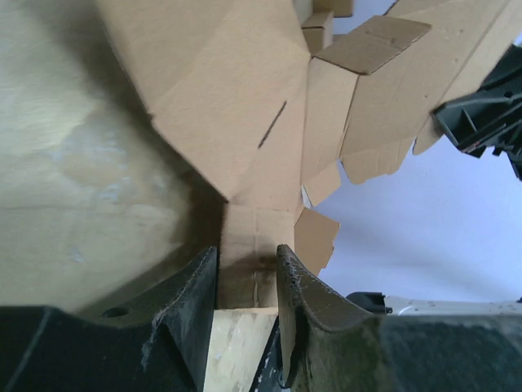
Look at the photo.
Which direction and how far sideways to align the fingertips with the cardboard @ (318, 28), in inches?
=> 3.1 to the right
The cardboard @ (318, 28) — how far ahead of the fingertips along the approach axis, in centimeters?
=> 35.1
